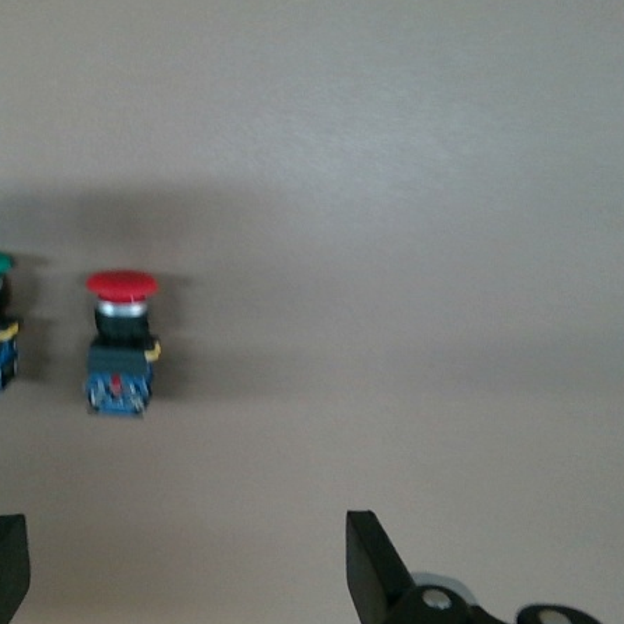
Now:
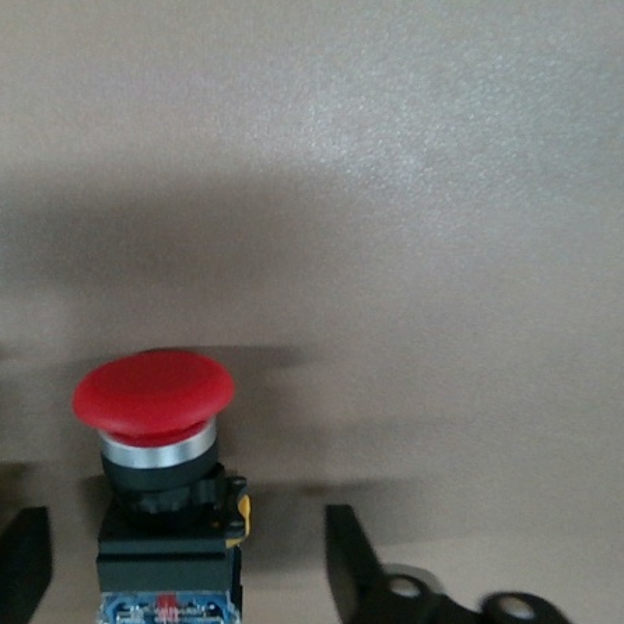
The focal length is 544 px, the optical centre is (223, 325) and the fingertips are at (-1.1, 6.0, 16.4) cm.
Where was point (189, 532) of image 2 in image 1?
[129, 347]
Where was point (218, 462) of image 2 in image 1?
[146, 324]
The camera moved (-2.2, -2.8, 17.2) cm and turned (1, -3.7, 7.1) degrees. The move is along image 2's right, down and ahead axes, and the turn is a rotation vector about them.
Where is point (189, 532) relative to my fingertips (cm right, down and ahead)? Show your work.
Same point in image 1: (129, 347)
Lens distortion: small
Without the rotation = (129, 347) rotated by (-1, 3.7, -7.1) degrees = (169, 365)
Disparity in y = 365 − 532 = -167 px
Pixels from centre = 365 − 325 = 40 px
Depth = (focal length × move down − pixels from centre × move ahead) / disparity = (544 × (-2.8) − 40 × 17.2) / (-167) = (-1523.2 − 688) / (-167) = -2211.2 / (-167) = 13.2 cm
Right of the camera = (x − centre x) × depth / focal length = (189 − 223) × 13.2 / 544 = -0.8 cm
Down from the camera = (y − centre y) × depth / focal length = (532 − 325) × 13.2 / 544 = 5.0 cm
From the fingertips = (right, down, depth) − fingertips = (-0.8, 5.0, 13.2) − (-1.1, 6.0, 16.4) = (0.3, -1.0, -3.2) cm
Is that point where the fingertips would close? maybe
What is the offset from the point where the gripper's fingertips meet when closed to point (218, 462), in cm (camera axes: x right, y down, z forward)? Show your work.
Same point in image 1: (146, 324)
Lens distortion: small
Without the rotation = (146, 324) rotated by (-1, 3.7, -7.1) degrees = (183, 341)
Disparity in y = 341 − 462 = -121 px
Pixels from centre = 341 − 325 = 16 px
Depth = (focal length × move down − pixels from centre × move ahead) / disparity = (544 × (-2.8) − 16 × 17.2) / (-121) = (-1523.2 − 275.2) / (-121) = -1798.4 / (-121) = 14.9 cm
Right of the camera = (x − centre x) × depth / focal length = (218 − 223) × 14.9 / 544 = -0.1 cm
Down from the camera = (y − centre y) × depth / focal length = (462 − 325) × 14.9 / 544 = 3.8 cm
From the fingertips = (right, down, depth) − fingertips = (-0.1, 3.8, 14.9) − (-1.1, 6.0, 16.4) = (1.0, -2.2, -1.5) cm
Is that point where the fingertips would close? no
